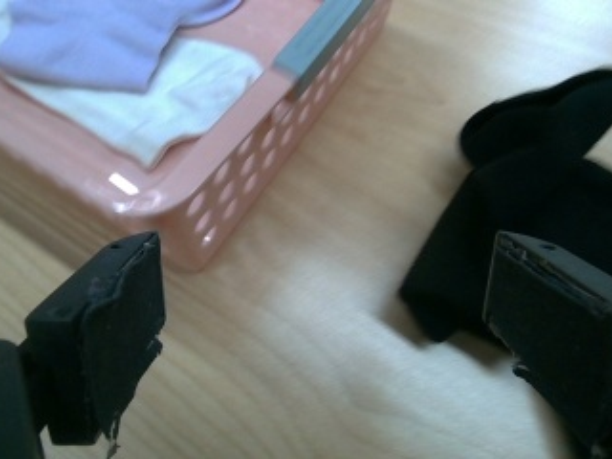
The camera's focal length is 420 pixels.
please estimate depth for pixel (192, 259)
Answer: I'd say 6.9 inches.
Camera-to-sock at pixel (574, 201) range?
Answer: Roughly 7.7 inches from the viewpoint.
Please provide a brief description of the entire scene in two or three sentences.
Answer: A pink plastic basket with perforated sides and a grey-blue handle holds light purple and white fabric items. Black fabric lies to the right on a light wooden surface. Two dark gripper jaws are visible at the lower left and right of the slightly blurred image.
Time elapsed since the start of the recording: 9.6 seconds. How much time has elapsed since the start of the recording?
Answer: 9.6 seconds.
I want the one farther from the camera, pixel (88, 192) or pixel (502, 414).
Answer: Pixel (502, 414) sits farther back.
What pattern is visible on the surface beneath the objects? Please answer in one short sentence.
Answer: The surface shows a light wood-grain pattern.
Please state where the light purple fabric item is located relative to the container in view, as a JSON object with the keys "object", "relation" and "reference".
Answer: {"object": "light purple fabric item", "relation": "in", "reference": "pink basket"}
